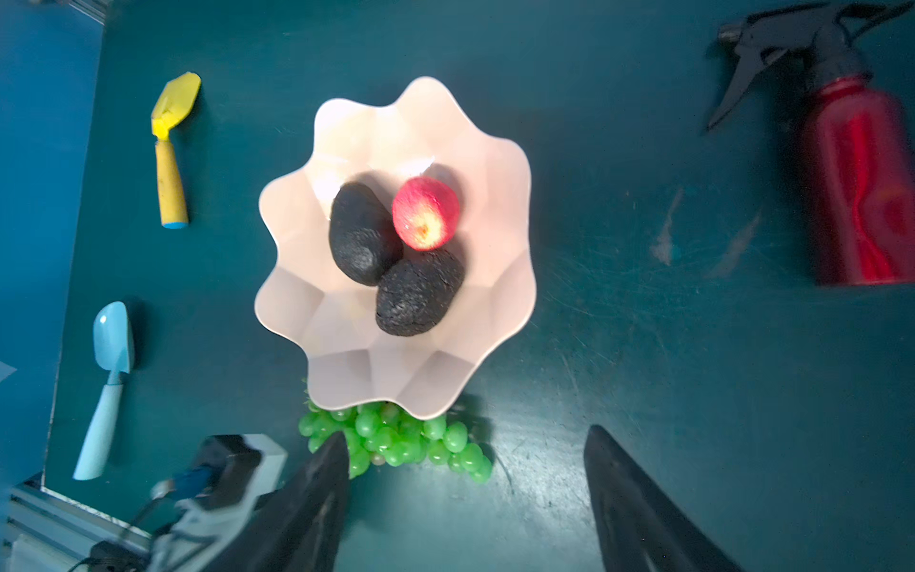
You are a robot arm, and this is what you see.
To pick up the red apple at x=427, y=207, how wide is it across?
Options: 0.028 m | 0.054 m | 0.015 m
0.054 m
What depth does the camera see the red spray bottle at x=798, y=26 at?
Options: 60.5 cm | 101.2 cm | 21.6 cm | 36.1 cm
21.6 cm
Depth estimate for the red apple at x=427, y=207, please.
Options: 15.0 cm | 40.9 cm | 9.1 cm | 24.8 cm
24.8 cm
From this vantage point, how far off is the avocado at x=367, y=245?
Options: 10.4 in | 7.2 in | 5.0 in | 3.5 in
10.4 in
